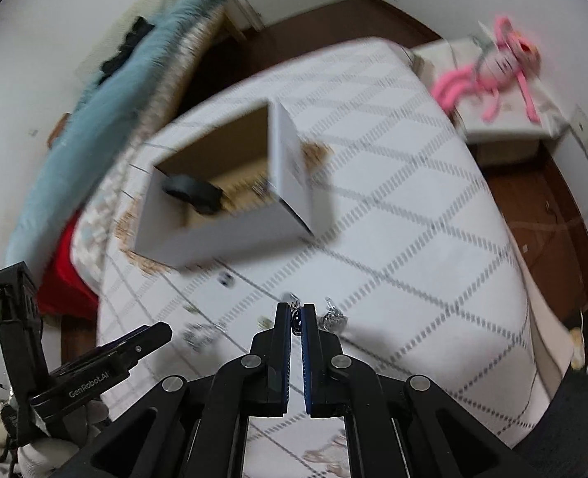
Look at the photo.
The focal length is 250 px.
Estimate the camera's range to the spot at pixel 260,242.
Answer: 0.230 meters from the camera.
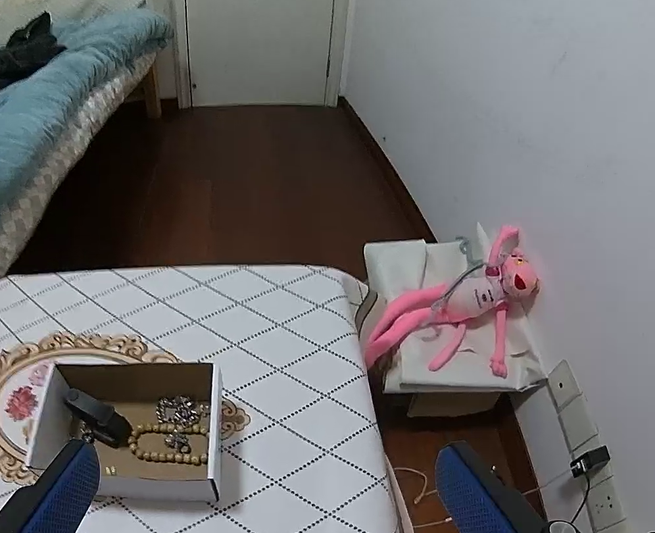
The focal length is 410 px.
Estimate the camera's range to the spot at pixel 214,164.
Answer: 1.664 meters from the camera.
